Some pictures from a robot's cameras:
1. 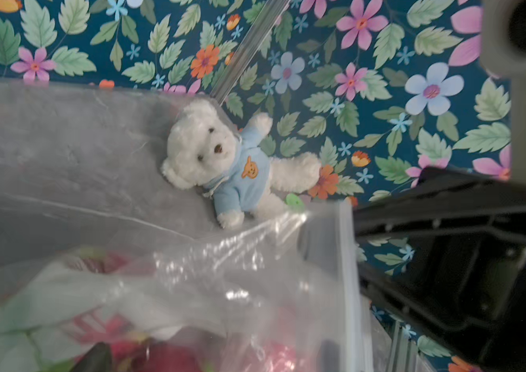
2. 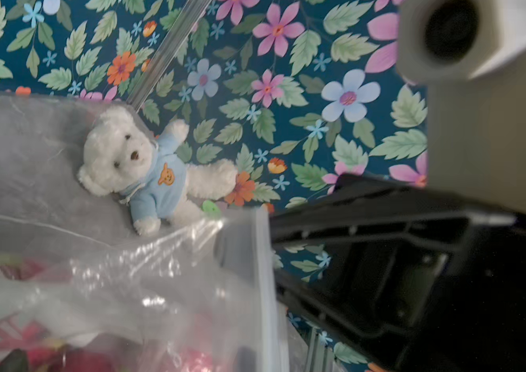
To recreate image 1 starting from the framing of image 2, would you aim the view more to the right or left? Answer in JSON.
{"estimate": "left"}
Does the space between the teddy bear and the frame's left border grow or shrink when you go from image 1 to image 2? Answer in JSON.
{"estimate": "shrink"}
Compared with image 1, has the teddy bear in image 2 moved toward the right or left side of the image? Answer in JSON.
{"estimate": "left"}
